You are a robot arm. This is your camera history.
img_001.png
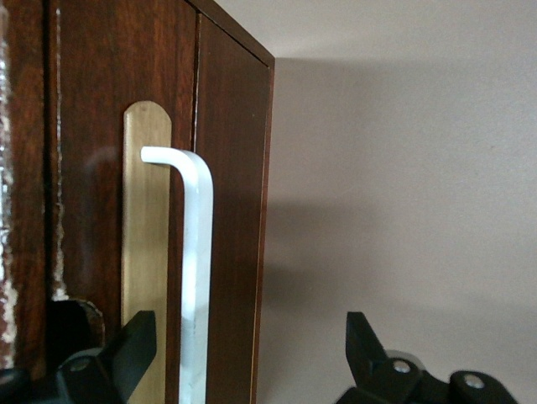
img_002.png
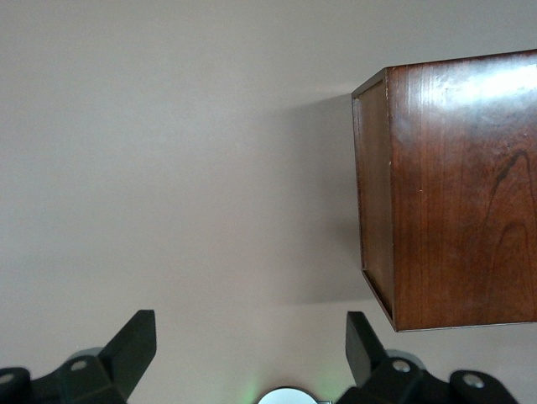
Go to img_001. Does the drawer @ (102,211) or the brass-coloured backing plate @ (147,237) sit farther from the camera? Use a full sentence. Out of the drawer @ (102,211) and the brass-coloured backing plate @ (147,237), the one further from the camera is the brass-coloured backing plate.
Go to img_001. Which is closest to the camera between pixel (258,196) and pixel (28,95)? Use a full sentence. In the comparison between pixel (258,196) and pixel (28,95), the closer to the camera is pixel (28,95).
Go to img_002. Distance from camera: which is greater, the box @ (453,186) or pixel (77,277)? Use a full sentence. Of the two, the box @ (453,186) and pixel (77,277), the farther is pixel (77,277).
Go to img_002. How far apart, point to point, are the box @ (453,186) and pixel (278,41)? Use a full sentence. The box @ (453,186) and pixel (278,41) sit about 0.384 m from each other.
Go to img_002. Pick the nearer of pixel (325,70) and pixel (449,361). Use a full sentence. Comparing pixel (325,70) with pixel (449,361), the nearer to the camera is pixel (325,70).
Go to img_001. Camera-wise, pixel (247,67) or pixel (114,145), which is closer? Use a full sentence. Of pixel (247,67) and pixel (114,145), the camera is closer to pixel (114,145).
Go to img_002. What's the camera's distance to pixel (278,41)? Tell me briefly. Pixel (278,41) appears at a camera distance of 0.575 m.
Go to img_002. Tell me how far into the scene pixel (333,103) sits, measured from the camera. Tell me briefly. The range from the camera to pixel (333,103) is 0.589 m.
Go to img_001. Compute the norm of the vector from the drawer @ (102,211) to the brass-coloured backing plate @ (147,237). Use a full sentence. The distance of the drawer @ (102,211) from the brass-coloured backing plate @ (147,237) is about 0.028 m.
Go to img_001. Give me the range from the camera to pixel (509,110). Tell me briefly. The camera's distance to pixel (509,110) comes out to 0.223 m.
